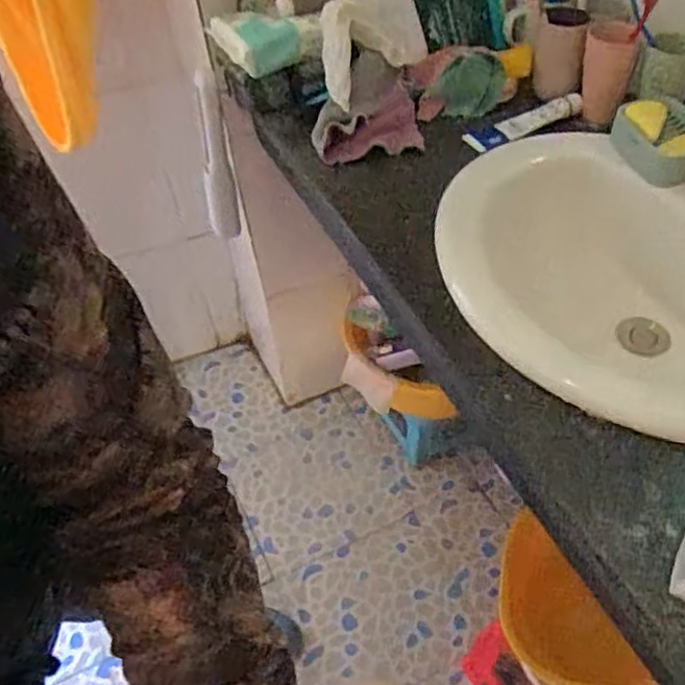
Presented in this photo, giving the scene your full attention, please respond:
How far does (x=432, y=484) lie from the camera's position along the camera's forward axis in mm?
1322

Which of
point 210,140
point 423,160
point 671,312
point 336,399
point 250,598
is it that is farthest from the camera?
point 336,399

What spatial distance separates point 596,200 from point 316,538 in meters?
0.801

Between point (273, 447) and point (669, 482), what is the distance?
3.359 ft

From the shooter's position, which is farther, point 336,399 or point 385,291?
point 336,399

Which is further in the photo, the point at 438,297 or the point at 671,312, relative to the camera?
the point at 671,312

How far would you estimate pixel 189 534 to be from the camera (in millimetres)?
348

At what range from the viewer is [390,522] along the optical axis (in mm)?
1276

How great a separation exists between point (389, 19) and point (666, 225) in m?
0.444

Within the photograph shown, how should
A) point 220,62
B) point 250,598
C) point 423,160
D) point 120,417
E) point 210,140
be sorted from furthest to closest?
1. point 210,140
2. point 220,62
3. point 423,160
4. point 250,598
5. point 120,417

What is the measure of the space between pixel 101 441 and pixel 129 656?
0.117 meters

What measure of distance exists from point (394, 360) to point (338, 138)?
18.11 inches

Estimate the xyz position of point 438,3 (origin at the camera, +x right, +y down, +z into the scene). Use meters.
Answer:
(0.131, -0.441, 0.906)

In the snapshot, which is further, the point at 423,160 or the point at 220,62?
the point at 220,62

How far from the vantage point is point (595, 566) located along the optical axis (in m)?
0.468

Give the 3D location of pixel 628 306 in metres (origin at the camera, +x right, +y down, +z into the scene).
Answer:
(0.350, -0.045, 0.778)

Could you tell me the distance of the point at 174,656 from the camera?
33.8 cm

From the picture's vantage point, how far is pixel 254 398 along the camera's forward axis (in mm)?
1543

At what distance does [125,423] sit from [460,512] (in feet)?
3.450

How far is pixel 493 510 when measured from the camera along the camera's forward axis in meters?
1.262

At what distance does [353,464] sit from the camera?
1.376 m

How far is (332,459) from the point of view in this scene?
4.554 feet

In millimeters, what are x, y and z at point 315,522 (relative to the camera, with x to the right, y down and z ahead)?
(-48, 351, 1288)
